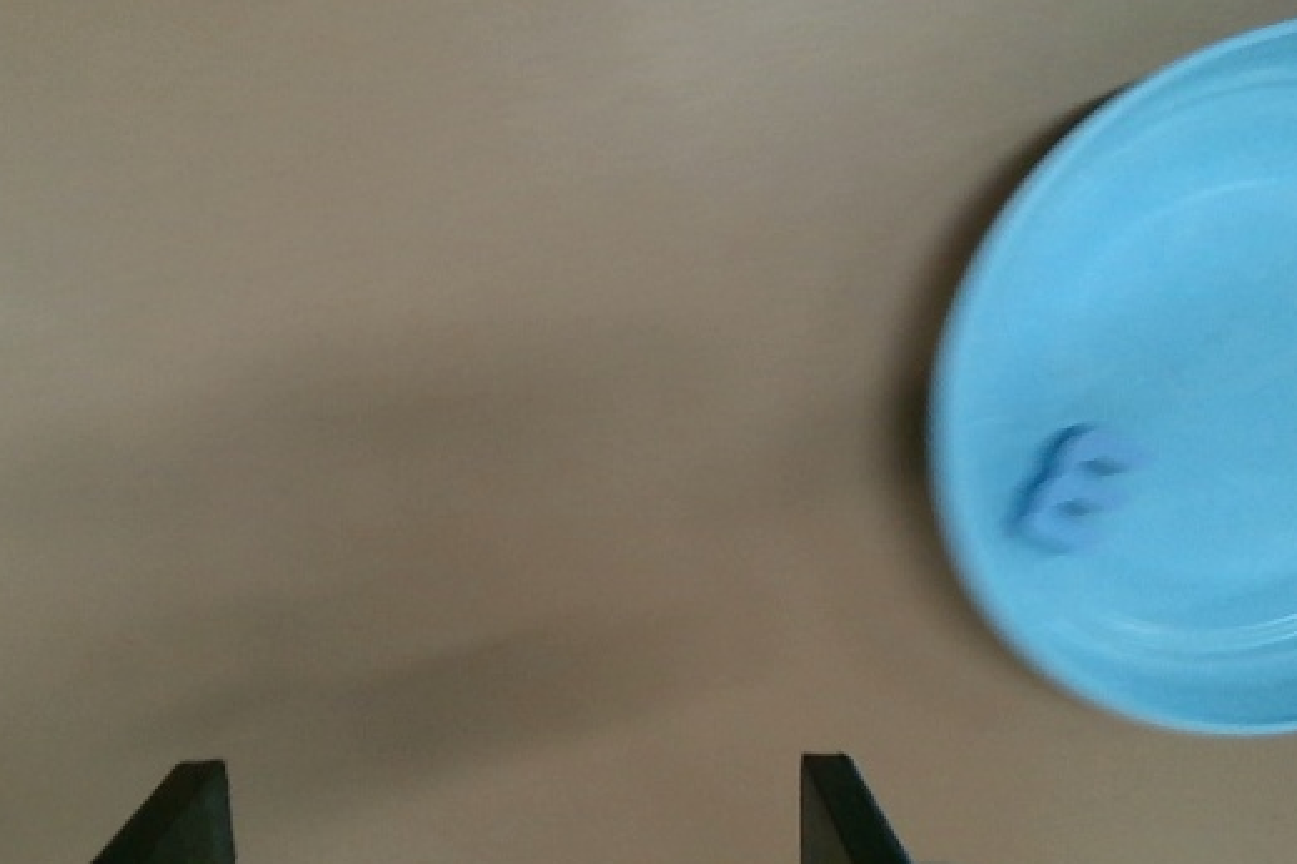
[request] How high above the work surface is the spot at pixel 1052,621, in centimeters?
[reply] 1.6 cm
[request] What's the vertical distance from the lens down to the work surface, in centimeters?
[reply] 27.2 cm
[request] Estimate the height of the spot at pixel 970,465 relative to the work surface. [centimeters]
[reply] 1.6 cm
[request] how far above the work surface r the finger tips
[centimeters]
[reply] 12.5 cm
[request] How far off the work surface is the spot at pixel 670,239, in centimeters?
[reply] 0.0 cm
